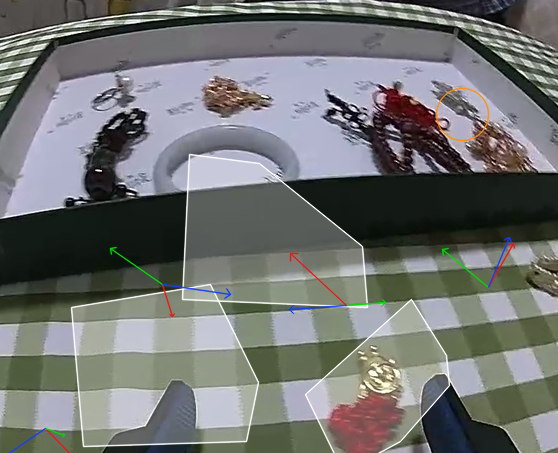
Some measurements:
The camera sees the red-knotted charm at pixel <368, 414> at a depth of 12 centimetres.
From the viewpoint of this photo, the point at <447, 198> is 18 centimetres away.
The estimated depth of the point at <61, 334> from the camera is 15 centimetres.
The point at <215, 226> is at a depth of 16 centimetres.
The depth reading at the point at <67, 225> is 15 centimetres.
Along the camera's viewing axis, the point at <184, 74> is 30 centimetres out.
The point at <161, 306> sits 16 centimetres from the camera.
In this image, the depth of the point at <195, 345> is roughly 15 centimetres.
